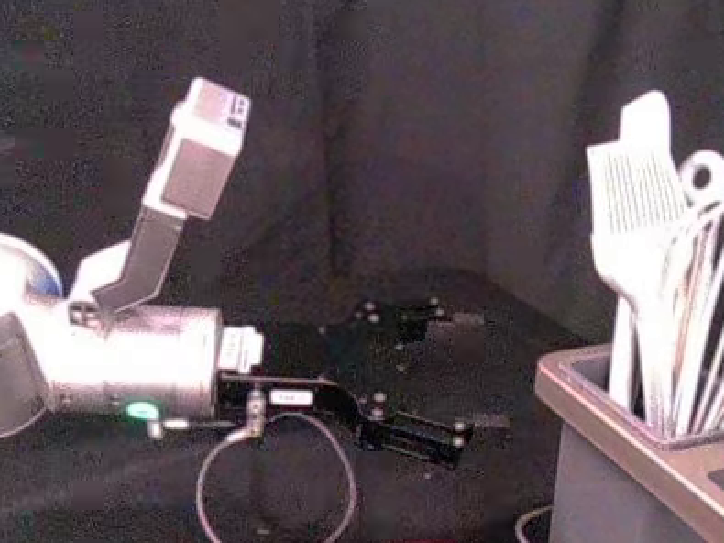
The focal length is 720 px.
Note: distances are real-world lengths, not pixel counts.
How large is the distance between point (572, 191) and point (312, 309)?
1.123ft

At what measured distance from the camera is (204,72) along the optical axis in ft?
2.367

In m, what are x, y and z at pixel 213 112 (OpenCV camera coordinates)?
(-0.057, -0.061, 0.283)

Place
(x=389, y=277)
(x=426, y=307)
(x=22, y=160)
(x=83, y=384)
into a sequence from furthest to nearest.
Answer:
(x=389, y=277)
(x=22, y=160)
(x=426, y=307)
(x=83, y=384)

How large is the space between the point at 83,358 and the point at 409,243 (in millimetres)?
536

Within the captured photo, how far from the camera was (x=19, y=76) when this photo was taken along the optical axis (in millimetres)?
689

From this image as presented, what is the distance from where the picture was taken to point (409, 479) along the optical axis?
0.466 metres

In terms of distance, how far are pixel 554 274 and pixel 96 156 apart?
538 mm

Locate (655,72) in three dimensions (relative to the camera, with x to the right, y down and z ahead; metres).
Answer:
(0.327, -0.222, 0.799)

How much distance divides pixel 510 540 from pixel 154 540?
0.206 metres

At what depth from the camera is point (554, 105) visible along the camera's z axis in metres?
0.812

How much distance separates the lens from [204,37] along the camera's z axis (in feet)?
2.328

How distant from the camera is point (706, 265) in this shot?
0.226 metres

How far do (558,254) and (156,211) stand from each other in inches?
26.27

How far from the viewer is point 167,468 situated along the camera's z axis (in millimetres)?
479

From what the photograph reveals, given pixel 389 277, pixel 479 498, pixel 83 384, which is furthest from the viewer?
pixel 389 277

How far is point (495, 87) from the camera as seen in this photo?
792 millimetres

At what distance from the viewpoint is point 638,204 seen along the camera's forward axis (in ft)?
0.792

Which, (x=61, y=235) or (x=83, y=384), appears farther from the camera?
(x=61, y=235)

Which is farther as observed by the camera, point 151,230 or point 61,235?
point 61,235

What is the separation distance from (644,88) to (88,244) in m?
0.628

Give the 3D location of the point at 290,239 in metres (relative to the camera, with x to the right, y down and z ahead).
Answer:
(-0.078, -0.034, 0.801)

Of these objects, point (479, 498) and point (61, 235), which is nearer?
point (479, 498)
